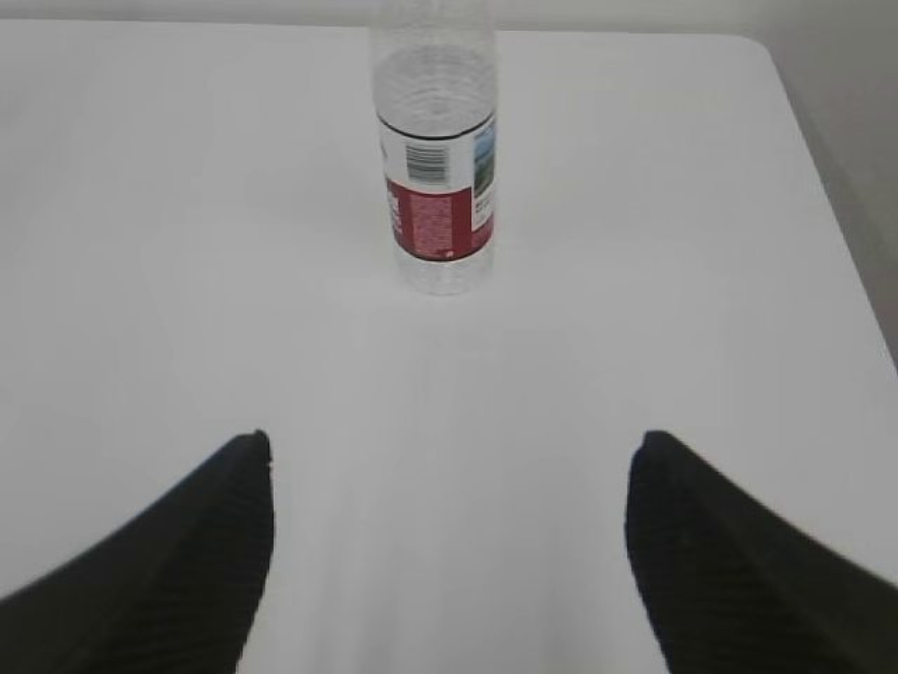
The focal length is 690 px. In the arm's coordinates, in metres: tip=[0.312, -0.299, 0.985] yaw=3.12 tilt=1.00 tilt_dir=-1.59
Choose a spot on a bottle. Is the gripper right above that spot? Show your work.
Bottle: pixel (437, 169)
Where the gripper would land: (438, 640)
Error right in the image ≈ 0.000 m
Error up in the image ≈ 0.206 m
Image right, in the arm's axes = (cos(yaw), sin(yaw)) = (cos(3.12), sin(3.12)) = (-1.000, 0.022)
Image up, in the arm's axes = (-sin(yaw), cos(yaw)) = (-0.022, -1.000)
Move = error right × image right + error up × image up = 0.000 × (-1.000, 0.022) + 0.206 × (-0.022, -1.000) = (-0.005, -0.206) m
New position = tip + move = (0.312, -0.299) + (-0.005, -0.206) = (0.307, -0.505) m
Distance to move = √((-0.005)² + (-0.206)²) = 0.206 m
Lined up (within 0.02 m)? 0.206 ≥ 0.02, so no
